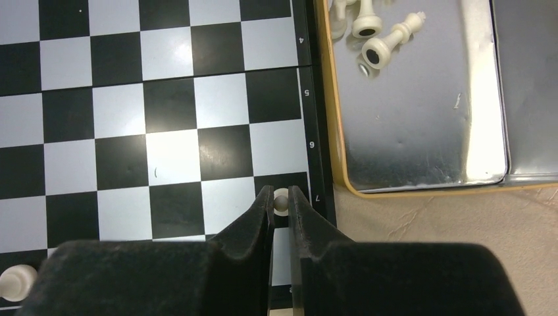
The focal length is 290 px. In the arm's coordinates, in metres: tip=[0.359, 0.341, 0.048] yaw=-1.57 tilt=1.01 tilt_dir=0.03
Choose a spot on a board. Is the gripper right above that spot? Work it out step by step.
Board: pixel (161, 112)
Where the gripper would land: (282, 192)
Offset right in the image ≈ -0.073 m
Offset up in the image ≈ 0.048 m
Image right, in the arm's axes = (cos(yaw), sin(yaw)) = (cos(-1.57), sin(-1.57)) = (0.001, -1.000)
Image up, in the arm's axes = (-sin(yaw), cos(yaw)) = (1.000, 0.001)
Move = offset right · image right + offset up · image up = -0.073 · (0.001, -1.000) + 0.048 · (1.000, 0.001) = (0.048, 0.073) m
Target = tip + move = (0.359, 0.341) + (0.048, 0.073) = (0.407, 0.414) m
Length of the move = √(0.048² + 0.073²) = 0.087 m
Lined up (within 0.02 m)? 0.087 ≥ 0.02, so no
